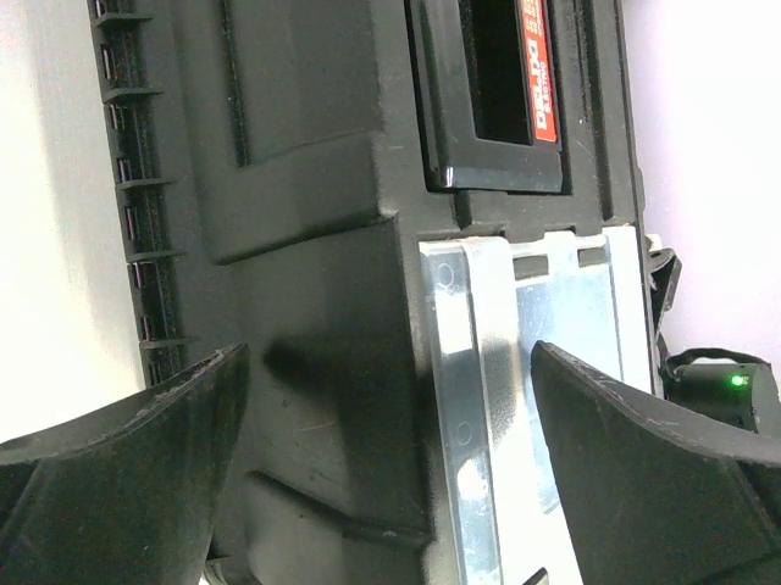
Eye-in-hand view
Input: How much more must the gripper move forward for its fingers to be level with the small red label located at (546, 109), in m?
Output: Something like 0.081m.
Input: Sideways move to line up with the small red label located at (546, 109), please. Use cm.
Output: Looks like 5.7cm right.
